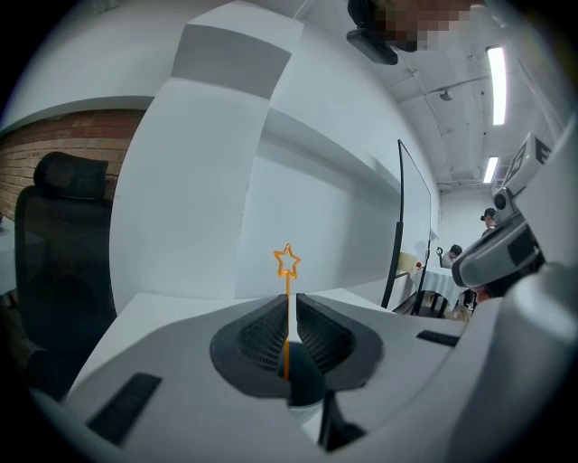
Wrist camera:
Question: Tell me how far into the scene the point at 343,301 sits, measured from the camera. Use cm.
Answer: About 48.4 cm from the camera.

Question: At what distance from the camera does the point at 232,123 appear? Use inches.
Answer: Around 13.7 in.

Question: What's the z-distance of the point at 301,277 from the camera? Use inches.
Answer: Roughly 28.5 in from the viewpoint.

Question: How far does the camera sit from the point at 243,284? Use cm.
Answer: 57.6 cm, roughly.

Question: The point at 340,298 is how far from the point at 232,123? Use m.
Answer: 0.755 m or so.

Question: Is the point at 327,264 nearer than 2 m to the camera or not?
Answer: Yes

